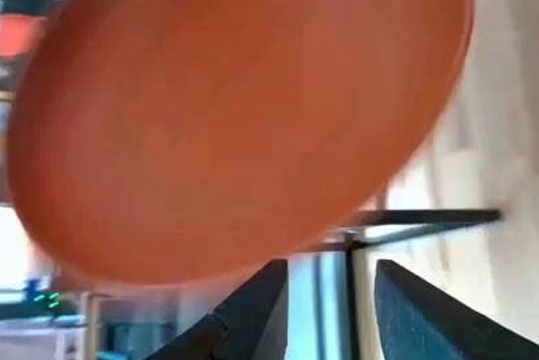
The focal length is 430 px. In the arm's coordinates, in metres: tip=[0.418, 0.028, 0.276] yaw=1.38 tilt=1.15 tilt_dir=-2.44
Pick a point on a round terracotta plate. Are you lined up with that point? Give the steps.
Round terracotta plate: at (236, 86)
Where the gripper would land, going straight down: right of the image
Offset right in the image ≈ -0.059 m
Offset up in the image ≈ 0.083 m
Image right, in the arm's axes = (cos(yaw), sin(yaw)) = (cos(1.38), sin(1.38)) = (0.190, 0.982)
Image up, in the arm's axes = (-sin(yaw), cos(yaw)) = (-0.982, 0.190)
Move = offset right × image right + offset up × image up = -0.059 × (0.190, 0.982) + 0.083 × (-0.982, 0.190) = (-0.093, -0.042) m
Goal = tip + move = (0.418, 0.028) + (-0.093, -0.042) = (0.325, -0.014) m
Length of the move = √((-0.093)² + (-0.042)²) = 0.102 m
Lined up (within 0.02 m)? 0.102 ≥ 0.02, so no
